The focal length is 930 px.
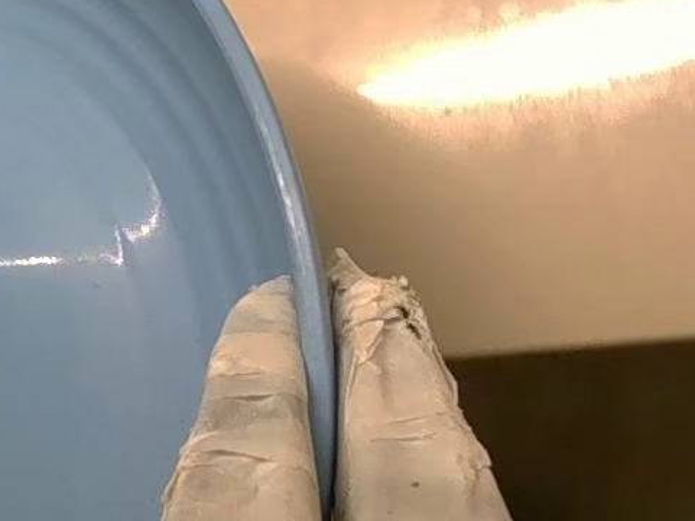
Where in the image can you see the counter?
[611,191]

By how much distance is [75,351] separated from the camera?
0.17 m

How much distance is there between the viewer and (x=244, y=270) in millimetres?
153

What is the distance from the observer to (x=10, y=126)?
172 millimetres

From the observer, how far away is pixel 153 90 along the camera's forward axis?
0.528 ft

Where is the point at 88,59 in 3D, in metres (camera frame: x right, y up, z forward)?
(-0.046, 0.035, 0.166)

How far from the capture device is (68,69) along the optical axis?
0.551 ft

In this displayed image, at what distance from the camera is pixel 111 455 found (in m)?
0.16

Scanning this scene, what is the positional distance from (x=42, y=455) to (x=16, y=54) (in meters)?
0.07

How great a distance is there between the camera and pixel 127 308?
0.16 metres

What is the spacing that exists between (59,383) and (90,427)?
1.0 cm

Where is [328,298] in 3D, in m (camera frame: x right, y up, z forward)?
(-0.003, -0.005, 0.127)

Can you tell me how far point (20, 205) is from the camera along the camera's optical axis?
171mm

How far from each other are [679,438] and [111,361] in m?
0.98
